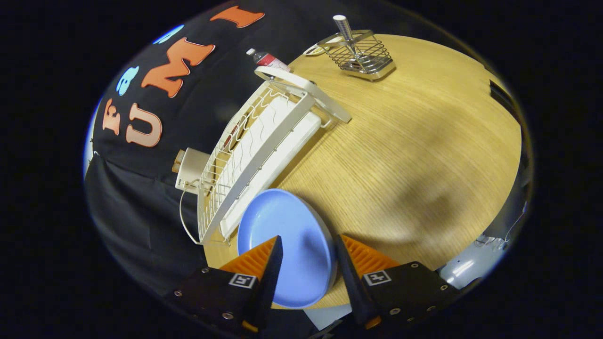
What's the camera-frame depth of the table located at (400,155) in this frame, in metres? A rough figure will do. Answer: The camera is 0.12 metres from the table located at (400,155).
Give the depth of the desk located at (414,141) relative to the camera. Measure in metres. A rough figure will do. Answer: That's 0.12 metres.
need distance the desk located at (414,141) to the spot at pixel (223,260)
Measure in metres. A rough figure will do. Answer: Around 0.49 metres.
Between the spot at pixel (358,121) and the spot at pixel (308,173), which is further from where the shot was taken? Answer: I think the spot at pixel (308,173).
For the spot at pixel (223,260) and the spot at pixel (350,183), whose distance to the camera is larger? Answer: That would be the spot at pixel (223,260).
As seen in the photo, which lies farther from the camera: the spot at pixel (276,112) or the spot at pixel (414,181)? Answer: The spot at pixel (276,112).
